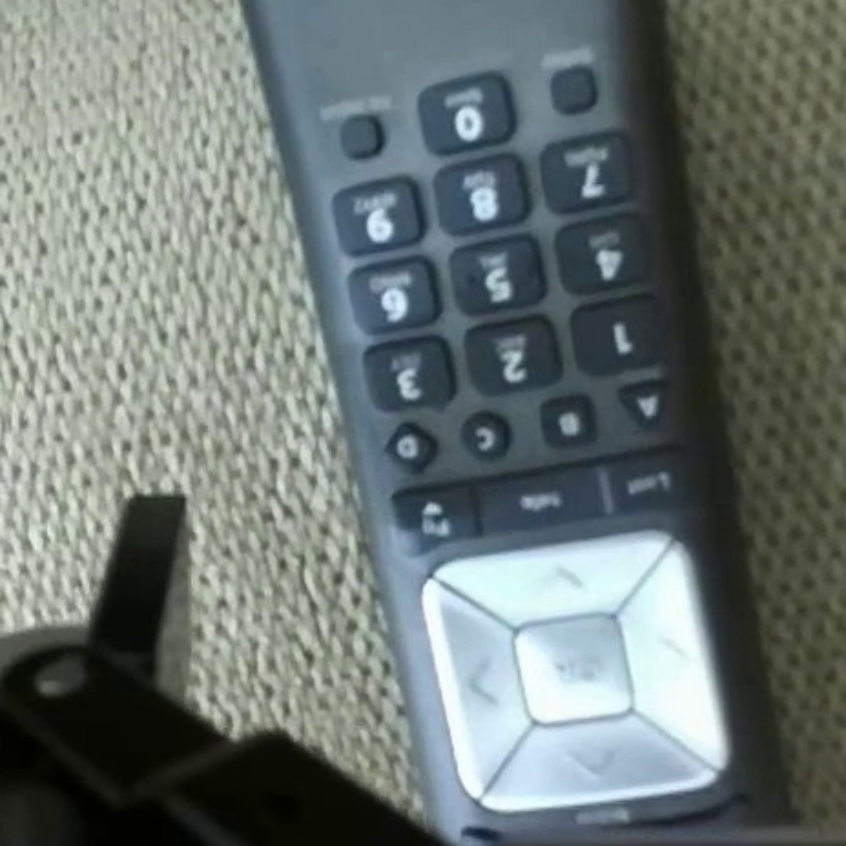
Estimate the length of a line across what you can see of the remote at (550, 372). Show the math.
Real size ≈ 4.6 cm
Edges: (341, 404), (714, 347)
Apparent size = √((714 - 341)² + (404 - 347)²) = 377 px
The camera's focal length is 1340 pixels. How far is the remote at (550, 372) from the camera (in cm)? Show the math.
Distance = focal length × real size / apparent size = 1340 × 4.6 / 377 = 16.4 cm
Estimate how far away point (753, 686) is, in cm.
16.5
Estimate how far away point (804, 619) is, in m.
0.180
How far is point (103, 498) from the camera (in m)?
0.198
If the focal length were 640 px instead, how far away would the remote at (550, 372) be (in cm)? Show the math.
Distance = focal length × real size / apparent size = 640 × 4.6 / 377 = 7.8 cm
